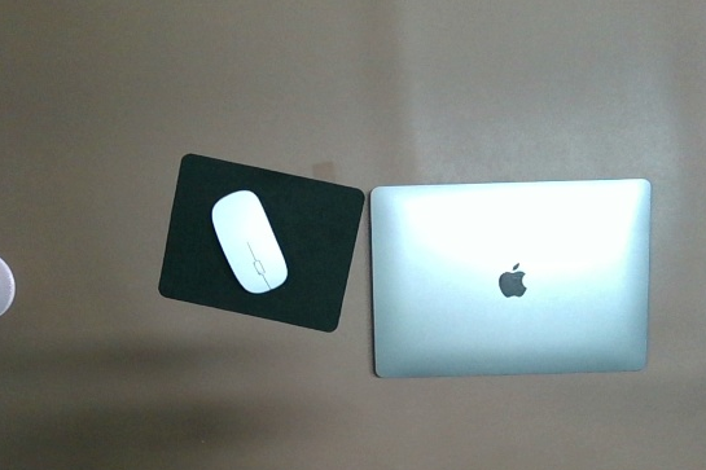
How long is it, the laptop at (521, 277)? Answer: 0.300 metres end to end.
